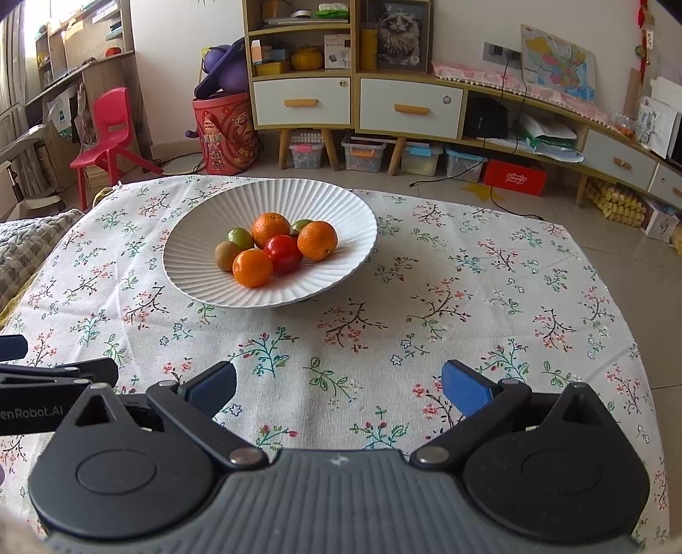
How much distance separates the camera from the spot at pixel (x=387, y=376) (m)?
0.234
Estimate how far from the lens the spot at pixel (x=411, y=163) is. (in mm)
1180
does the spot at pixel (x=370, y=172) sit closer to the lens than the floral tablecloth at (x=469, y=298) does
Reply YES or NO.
NO
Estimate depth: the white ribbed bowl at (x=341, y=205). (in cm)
34.2
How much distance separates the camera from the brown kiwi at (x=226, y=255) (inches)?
11.2
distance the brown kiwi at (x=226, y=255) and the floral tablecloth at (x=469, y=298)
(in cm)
23.7
